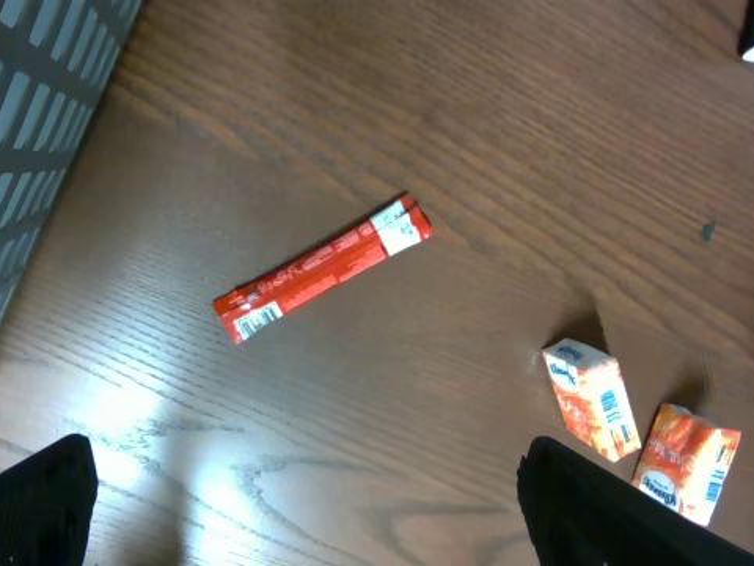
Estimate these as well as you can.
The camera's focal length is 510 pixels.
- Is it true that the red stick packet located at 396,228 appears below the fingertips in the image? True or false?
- False.
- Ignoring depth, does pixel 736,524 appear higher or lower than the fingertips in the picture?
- Lower.
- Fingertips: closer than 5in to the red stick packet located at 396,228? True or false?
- False.
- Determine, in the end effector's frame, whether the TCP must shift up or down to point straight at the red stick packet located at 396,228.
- Down.
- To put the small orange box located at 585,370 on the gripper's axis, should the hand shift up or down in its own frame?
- Down.
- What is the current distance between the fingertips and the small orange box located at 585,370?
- About 12.2in.
